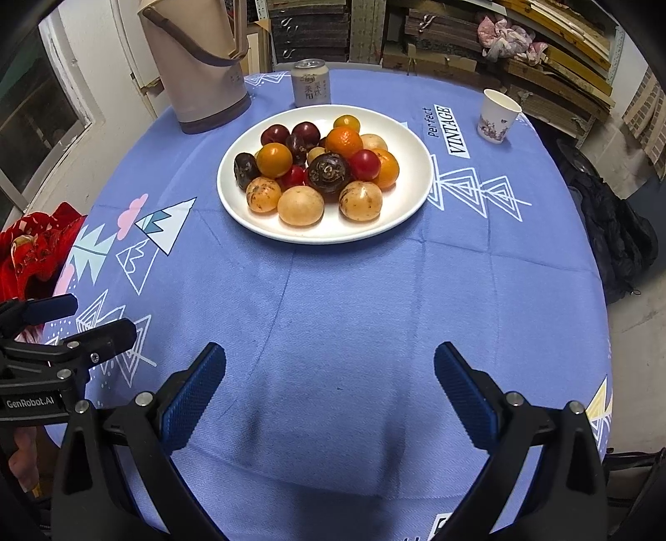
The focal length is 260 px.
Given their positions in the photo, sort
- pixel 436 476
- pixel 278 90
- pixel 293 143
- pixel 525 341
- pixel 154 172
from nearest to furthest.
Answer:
1. pixel 436 476
2. pixel 525 341
3. pixel 293 143
4. pixel 154 172
5. pixel 278 90

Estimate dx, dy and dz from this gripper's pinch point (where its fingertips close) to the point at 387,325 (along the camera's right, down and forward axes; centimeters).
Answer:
(5.1, 0.9, 9.1)

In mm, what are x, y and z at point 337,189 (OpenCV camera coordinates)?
(9, -84, 243)

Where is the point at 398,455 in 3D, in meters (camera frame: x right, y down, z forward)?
(0.058, 0.151, 0.169)

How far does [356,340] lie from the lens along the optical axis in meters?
0.217

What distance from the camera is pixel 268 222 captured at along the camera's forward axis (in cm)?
26.1

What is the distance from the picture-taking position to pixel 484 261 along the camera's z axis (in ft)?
0.793

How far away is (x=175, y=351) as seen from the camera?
216 mm

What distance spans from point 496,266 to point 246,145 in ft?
1.143

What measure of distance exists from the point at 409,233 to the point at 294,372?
179 mm

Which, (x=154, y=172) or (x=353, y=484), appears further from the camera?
(x=154, y=172)

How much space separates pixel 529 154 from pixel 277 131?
44.3cm

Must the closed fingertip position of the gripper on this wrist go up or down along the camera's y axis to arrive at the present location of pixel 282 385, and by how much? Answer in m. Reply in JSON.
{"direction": "down", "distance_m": 0.059}

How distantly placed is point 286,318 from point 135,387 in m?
0.192

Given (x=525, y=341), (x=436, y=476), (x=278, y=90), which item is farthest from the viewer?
(x=278, y=90)

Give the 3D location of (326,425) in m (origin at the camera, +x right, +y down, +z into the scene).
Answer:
(-0.002, 0.125, 0.185)

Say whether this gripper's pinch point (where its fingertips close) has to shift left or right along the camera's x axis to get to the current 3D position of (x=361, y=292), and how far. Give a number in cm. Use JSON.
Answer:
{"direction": "right", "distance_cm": 2.9}

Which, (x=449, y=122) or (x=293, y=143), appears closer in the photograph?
(x=293, y=143)

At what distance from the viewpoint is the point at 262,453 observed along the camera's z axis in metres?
0.174

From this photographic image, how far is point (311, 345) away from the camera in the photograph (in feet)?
0.711

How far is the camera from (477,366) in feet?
0.644

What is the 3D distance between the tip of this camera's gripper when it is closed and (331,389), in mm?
92

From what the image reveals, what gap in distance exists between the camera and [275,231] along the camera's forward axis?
0.252 m

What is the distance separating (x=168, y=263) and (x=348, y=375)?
0.236m

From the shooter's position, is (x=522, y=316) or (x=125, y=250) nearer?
(x=522, y=316)

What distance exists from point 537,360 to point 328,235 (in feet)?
0.851

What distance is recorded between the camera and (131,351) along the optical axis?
0.215m
